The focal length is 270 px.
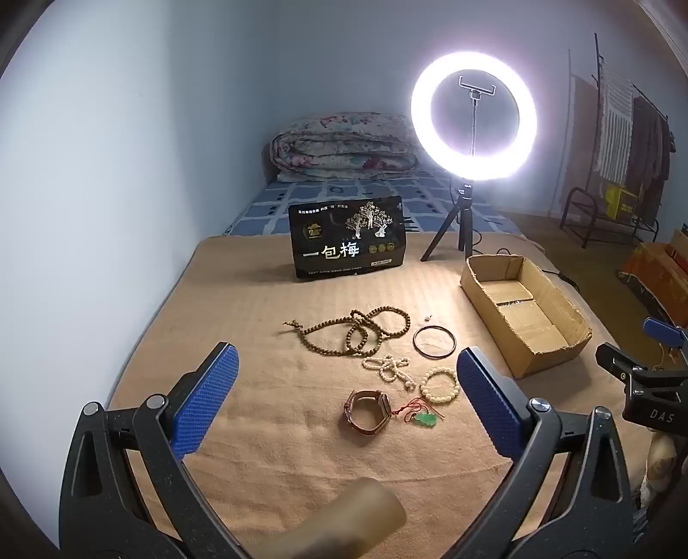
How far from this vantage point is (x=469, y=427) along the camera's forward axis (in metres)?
0.274

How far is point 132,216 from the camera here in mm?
387

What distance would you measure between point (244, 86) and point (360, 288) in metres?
0.945

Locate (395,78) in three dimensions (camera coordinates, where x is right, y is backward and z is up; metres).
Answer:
(0.317, -1.303, 1.194)

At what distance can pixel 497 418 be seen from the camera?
0.069m

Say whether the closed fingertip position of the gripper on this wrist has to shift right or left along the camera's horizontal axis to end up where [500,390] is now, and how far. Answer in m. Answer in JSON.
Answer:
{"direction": "right", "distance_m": 0.053}

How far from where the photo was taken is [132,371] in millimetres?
326

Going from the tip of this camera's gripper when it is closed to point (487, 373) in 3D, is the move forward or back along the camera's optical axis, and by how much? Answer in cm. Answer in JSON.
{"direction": "back", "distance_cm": 4.8}

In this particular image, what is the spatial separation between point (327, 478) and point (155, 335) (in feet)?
1.290

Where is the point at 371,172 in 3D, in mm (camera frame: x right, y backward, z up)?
(132, -1222, 481)

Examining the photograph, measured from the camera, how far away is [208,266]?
588 mm

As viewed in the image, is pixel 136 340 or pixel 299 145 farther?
pixel 299 145

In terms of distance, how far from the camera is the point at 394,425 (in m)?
0.290

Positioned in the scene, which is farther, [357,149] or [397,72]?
[397,72]

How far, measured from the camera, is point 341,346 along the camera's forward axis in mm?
404

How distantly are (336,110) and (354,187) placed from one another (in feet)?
2.285

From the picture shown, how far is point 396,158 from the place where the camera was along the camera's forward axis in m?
1.189

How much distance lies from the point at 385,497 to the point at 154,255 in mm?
594

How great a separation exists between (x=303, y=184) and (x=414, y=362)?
102.5 cm

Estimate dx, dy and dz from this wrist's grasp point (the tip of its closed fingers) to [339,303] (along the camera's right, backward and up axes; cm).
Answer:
(-1.0, -35.9, -2.5)

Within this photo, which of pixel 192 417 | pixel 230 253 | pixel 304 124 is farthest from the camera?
pixel 304 124

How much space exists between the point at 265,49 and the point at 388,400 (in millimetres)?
1551

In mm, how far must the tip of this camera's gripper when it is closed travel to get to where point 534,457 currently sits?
102

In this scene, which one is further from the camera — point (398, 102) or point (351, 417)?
point (398, 102)

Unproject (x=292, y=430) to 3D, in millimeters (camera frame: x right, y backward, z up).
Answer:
(-66, -287, -200)

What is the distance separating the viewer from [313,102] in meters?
1.390

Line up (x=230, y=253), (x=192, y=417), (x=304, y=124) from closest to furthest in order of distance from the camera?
(x=192, y=417)
(x=230, y=253)
(x=304, y=124)
